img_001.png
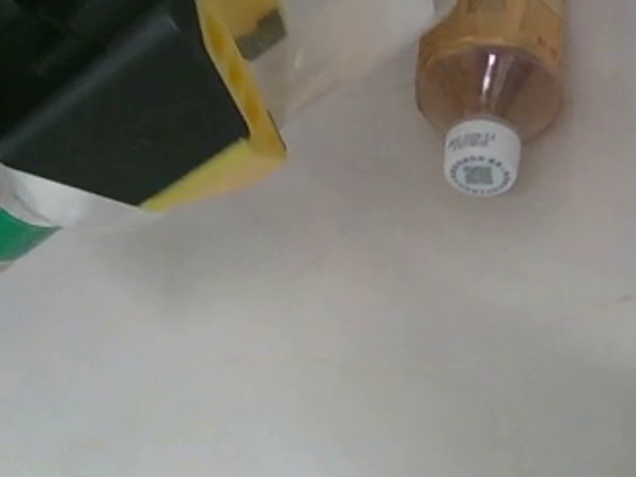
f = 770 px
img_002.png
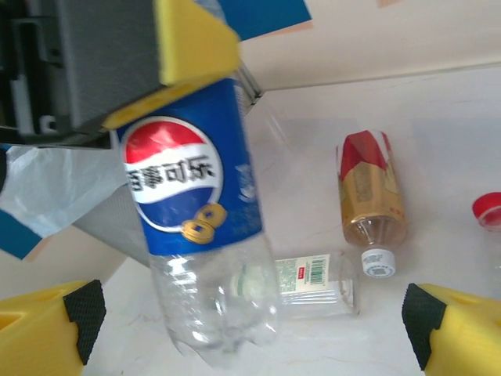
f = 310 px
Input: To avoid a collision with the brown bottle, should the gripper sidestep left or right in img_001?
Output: Left
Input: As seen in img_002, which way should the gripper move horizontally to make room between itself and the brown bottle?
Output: Left
